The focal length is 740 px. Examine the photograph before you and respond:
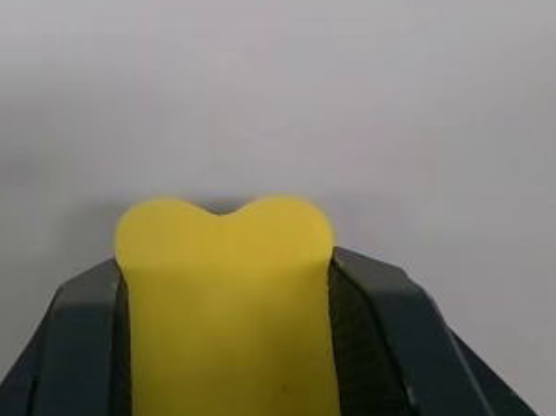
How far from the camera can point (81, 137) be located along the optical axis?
129 mm

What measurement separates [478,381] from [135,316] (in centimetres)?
3.9

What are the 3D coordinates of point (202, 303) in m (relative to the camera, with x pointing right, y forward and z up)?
(-0.009, 0.089, -0.012)

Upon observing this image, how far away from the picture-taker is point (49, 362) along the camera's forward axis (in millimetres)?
67

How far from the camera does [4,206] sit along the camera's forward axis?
12.2 cm

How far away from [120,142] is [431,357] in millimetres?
76

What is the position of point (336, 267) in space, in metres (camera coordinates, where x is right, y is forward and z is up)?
(0.007, 0.090, -0.007)

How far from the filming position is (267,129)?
0.13 m

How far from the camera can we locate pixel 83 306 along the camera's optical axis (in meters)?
0.07

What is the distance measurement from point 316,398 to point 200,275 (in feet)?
0.07

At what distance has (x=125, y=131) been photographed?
0.430ft

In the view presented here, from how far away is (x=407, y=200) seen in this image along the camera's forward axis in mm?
129

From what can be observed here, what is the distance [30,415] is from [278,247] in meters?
0.04

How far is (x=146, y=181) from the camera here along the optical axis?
0.417 ft

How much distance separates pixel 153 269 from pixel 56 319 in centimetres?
1.9

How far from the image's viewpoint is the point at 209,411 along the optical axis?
0.09 m

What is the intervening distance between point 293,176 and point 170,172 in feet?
0.07

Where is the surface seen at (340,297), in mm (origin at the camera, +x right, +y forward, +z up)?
(7, 88, -10)
